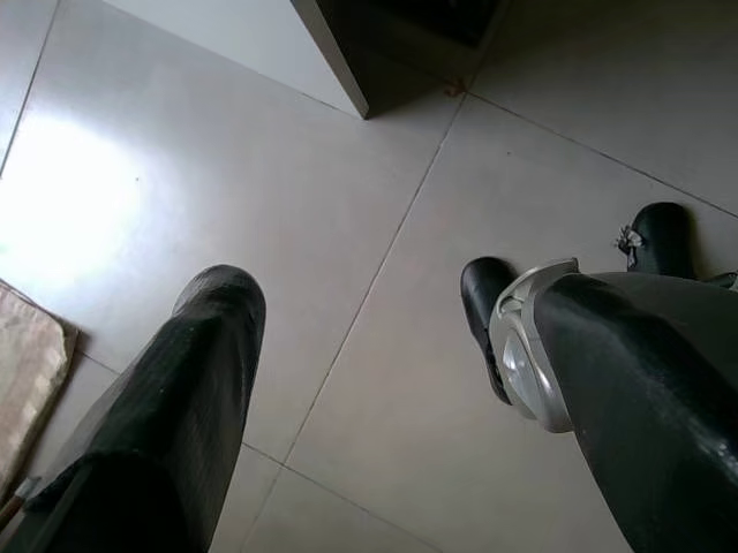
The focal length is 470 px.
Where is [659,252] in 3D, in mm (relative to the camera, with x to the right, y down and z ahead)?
(342, -26, 558)

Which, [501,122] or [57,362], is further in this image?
[57,362]

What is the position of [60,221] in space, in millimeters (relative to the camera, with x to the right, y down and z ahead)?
(-468, -80, 699)

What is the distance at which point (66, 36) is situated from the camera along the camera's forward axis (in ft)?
2.198

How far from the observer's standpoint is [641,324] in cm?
6.9

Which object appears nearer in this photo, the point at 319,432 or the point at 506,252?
the point at 506,252

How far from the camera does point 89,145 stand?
26.80 inches

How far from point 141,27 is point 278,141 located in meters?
0.255

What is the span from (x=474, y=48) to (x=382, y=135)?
0.516 ft

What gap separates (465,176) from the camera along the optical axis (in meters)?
0.610

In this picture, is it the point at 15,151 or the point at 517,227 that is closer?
the point at 517,227

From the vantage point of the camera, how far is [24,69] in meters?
0.686

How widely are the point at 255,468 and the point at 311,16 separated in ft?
1.991

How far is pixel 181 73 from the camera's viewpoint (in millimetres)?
647

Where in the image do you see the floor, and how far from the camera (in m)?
(381, 173), 0.624 m

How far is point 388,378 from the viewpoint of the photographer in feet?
2.132

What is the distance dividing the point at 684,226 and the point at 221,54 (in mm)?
634

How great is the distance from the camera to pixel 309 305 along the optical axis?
657 mm
